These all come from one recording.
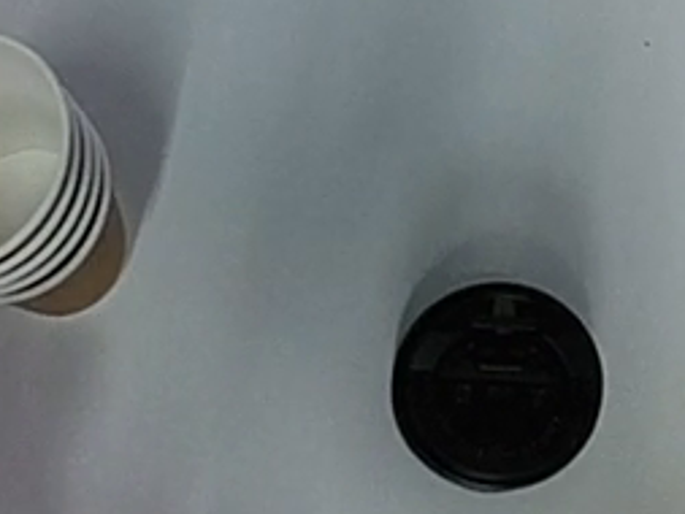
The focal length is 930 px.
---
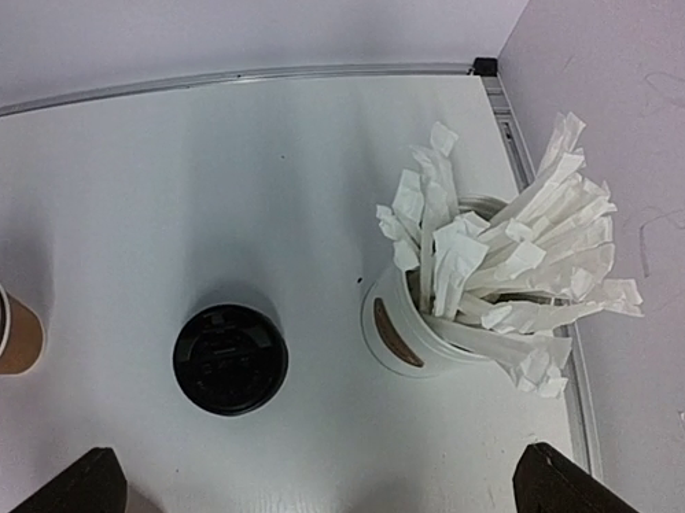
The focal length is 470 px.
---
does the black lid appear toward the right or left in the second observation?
left

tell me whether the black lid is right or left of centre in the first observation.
right

